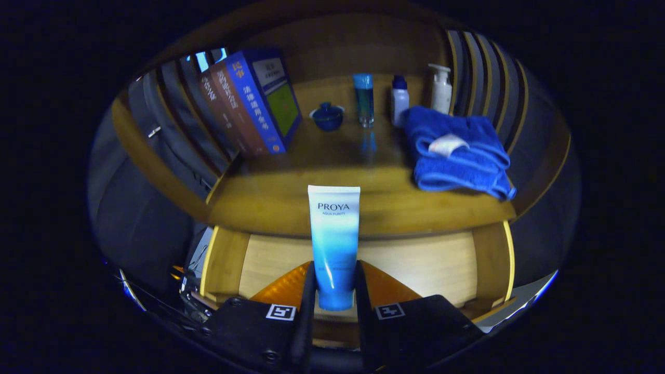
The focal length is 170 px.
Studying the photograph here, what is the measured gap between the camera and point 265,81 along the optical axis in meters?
0.220

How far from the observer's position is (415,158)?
21.8 centimetres

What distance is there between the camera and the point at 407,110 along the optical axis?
280 mm

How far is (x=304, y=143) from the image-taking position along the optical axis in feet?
1.116

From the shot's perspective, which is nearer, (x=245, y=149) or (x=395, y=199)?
(x=395, y=199)

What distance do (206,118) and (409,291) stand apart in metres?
0.400

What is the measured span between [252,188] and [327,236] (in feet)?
0.732

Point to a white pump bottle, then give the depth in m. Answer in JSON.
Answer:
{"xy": [441, 88], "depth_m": 0.233}

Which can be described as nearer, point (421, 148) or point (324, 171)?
point (421, 148)

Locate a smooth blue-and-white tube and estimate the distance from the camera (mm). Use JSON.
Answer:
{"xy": [334, 244], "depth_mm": 116}

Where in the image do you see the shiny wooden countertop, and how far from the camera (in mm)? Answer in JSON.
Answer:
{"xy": [291, 192], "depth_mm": 259}

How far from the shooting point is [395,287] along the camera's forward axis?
0.281 feet

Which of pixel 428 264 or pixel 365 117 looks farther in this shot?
pixel 365 117

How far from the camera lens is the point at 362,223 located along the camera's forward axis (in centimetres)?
20.6

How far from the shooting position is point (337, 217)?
11.4cm

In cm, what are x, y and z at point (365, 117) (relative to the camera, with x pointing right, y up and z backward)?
(6.3, 18.8, -32.9)

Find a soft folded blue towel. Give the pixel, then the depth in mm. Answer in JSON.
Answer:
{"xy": [456, 150], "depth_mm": 174}

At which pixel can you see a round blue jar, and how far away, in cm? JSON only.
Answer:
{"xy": [327, 117], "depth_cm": 30.5}

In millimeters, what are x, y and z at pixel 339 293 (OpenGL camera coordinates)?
(2, -90, -113)

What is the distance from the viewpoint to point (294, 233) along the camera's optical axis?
0.211m

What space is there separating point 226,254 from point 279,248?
0.107 meters

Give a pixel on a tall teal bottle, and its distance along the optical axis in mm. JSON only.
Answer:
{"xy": [364, 98], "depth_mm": 284}

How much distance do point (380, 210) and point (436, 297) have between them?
0.158m
